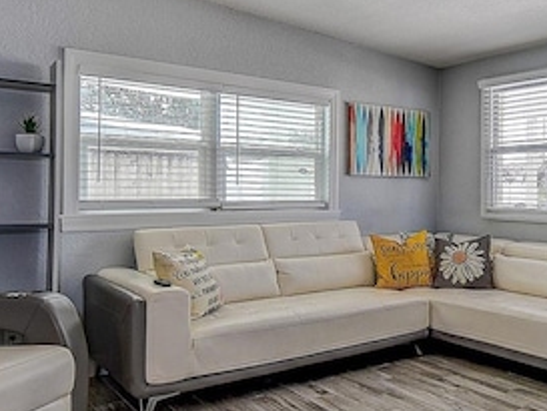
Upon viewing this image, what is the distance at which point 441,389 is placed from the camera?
10.6 feet

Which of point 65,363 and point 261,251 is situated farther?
point 261,251

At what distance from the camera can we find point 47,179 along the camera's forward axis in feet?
11.9

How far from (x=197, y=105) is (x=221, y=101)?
17cm

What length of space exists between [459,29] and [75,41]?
2584 mm

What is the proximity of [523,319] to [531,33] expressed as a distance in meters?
2.20

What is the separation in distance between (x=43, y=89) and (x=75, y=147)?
0.42 m

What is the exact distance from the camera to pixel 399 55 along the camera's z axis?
4958 mm

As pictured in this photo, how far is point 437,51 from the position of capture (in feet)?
15.5

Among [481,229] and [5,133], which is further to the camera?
[481,229]

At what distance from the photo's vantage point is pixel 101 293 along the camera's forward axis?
134 inches

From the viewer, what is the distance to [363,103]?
4.80 m

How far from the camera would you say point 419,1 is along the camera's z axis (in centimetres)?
356

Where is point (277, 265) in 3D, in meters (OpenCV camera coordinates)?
(0.06, 0.42, 4.09)

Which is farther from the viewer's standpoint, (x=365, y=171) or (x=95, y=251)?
(x=365, y=171)

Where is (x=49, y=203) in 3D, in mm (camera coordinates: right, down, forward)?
(-1224, -17, 3602)

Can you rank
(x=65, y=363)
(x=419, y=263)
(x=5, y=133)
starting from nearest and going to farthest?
(x=65, y=363) → (x=5, y=133) → (x=419, y=263)

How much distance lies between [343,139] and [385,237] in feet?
3.06

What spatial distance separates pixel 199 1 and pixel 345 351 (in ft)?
8.32

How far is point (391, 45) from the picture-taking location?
15.3ft

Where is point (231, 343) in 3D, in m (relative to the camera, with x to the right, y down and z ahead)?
(-0.19, 0.73, 3.17)

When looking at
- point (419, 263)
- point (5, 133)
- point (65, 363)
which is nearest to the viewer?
point (65, 363)

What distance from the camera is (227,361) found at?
10.4 ft
